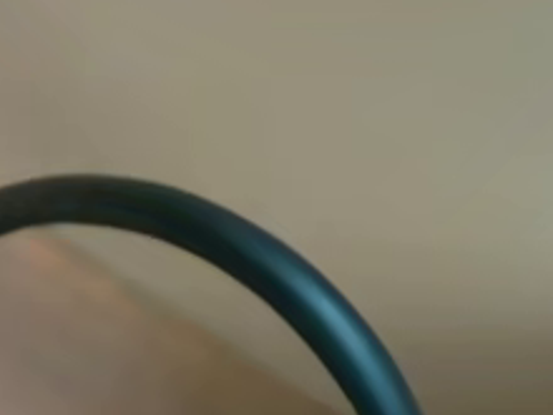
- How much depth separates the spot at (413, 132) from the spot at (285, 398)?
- 0.327m.
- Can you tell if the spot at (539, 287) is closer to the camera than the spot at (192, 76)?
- No.
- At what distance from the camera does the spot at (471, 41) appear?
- 0.479m.
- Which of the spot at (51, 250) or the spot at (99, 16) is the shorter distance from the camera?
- The spot at (99, 16).
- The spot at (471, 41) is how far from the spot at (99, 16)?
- 0.217m.
